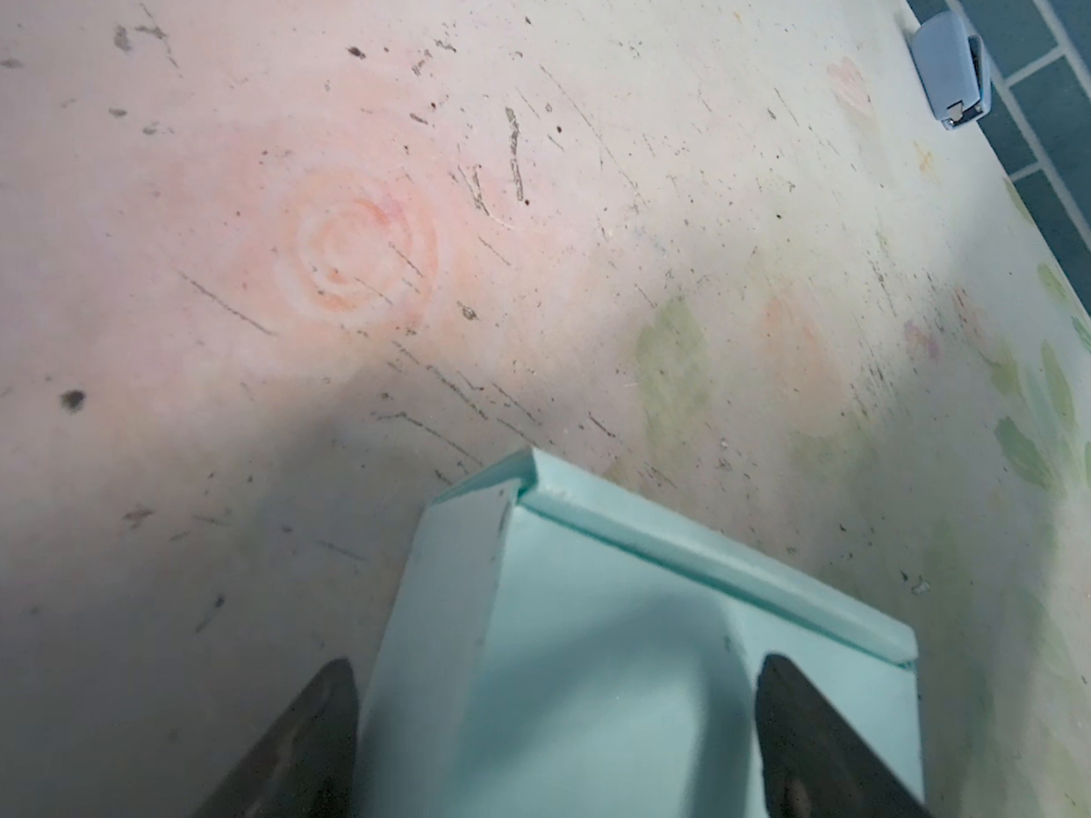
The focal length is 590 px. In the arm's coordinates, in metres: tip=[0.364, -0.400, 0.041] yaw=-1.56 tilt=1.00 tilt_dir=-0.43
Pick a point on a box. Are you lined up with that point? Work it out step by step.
Box: pixel (599, 700)
Spot straight below the gripper: (548, 686)
Error right in the picture ≈ -0.002 m
Error up in the picture ≈ 0.000 m
Picture right, in the arm's axes = (cos(yaw), sin(yaw)) = (cos(-1.56), sin(-1.56)) = (0.011, -1.000)
Picture up, in the arm's axes = (-sin(yaw), cos(yaw)) = (1.000, 0.011)
Move = error right × picture right + error up × picture up = -0.002 × (0.011, -1.000) + 0.000 × (1.000, 0.011) = (0.000, 0.002) m
New position = tip + move = (0.364, -0.400) + (0.000, 0.002) = (0.364, -0.398) m
Distance to move = √(0.000² + 0.002²) = 0.002 m
Lined up (within 0.02 m)? 0.002 < 0.02, so yes
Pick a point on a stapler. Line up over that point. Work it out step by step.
Stapler: pixel (951, 75)
Spot straight below the gripper: (548, 686)
Error right in the picture ≈ 0.296 m
Error up in the picture ≈ 0.289 m
Picture right, in the arm's axes = (cos(yaw), sin(yaw)) = (cos(-1.56), sin(-1.56)) = (0.011, -1.000)
Picture up, in the arm's axes = (-sin(yaw), cos(yaw)) = (1.000, 0.011)
Move = error right × picture right + error up × picture up = 0.296 × (0.011, -1.000) + 0.289 × (1.000, 0.011) = (0.292, -0.293) m
New position = tip + move = (0.364, -0.400) + (0.292, -0.293) = (0.656, -0.693) m
Distance to move = √(0.292² + (-0.293)²) = 0.414 m
Lined up to begin with (within 0.02 m)? 0.414 ≥ 0.02, so no
